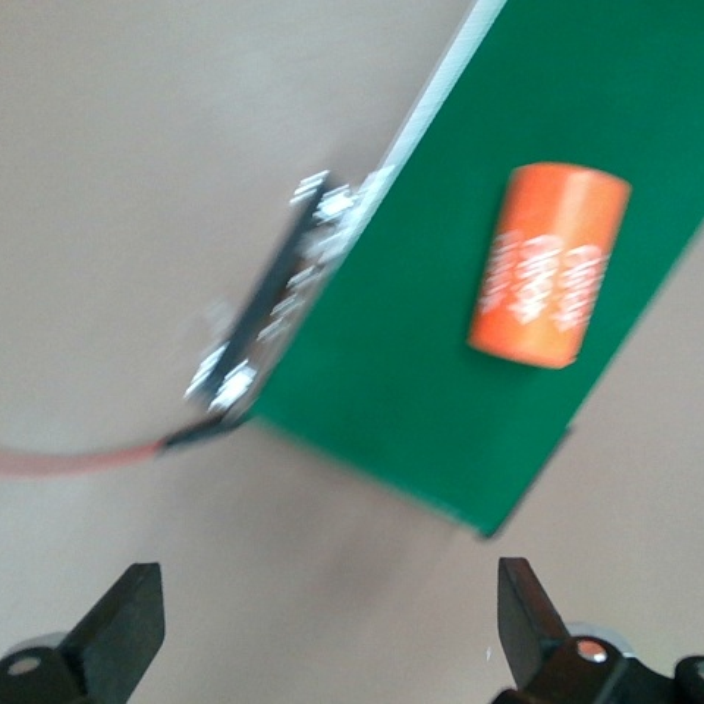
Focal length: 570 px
Please determine whether the belt located at (483, 382) exceeds 6cm in straight-line distance from the gripper's fingertips. Answer: Yes
Which way along the left-right axis of the frame is the hand from the orange cylinder located at (549, 264)? Answer: left
If someone slid the orange cylinder located at (549, 264) over to the belt located at (483, 382), would it travel up or down in the frame? Answer: down
Suppose the gripper extends 20cm forward. Do the fingertips end up beyond the point level with the orange cylinder located at (549, 264)? Answer: Yes
